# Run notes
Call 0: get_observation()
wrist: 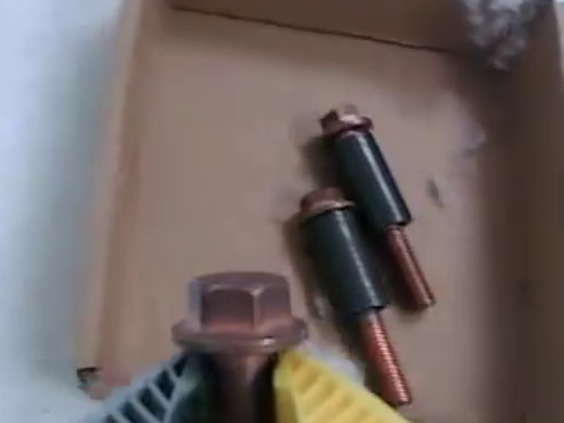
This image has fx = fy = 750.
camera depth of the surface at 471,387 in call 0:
266 millimetres
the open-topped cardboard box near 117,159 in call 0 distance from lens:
255 millimetres
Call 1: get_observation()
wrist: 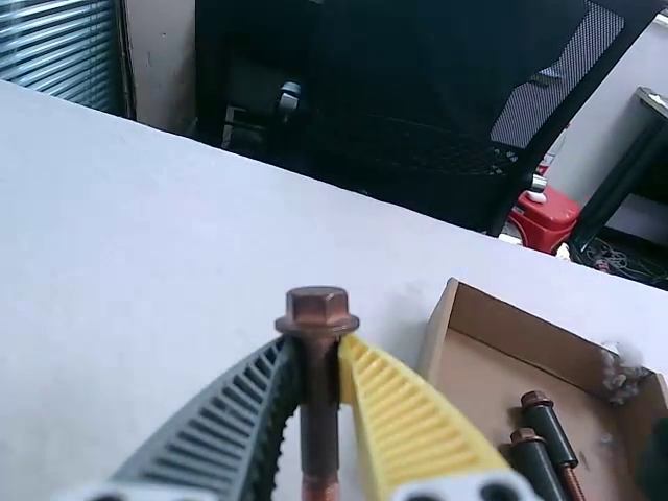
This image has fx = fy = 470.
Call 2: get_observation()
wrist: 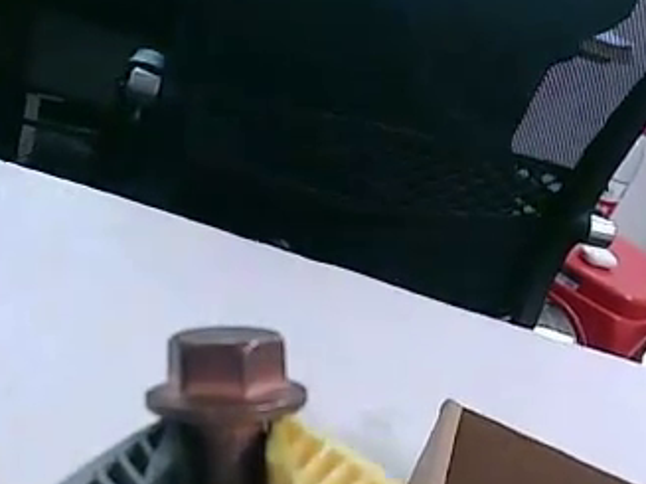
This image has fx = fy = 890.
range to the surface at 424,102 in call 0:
315 millimetres
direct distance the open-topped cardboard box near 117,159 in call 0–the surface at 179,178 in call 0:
27 millimetres
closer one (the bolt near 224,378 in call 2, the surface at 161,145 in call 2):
the bolt near 224,378 in call 2
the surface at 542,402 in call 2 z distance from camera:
467 millimetres
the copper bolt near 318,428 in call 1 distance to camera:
119 millimetres
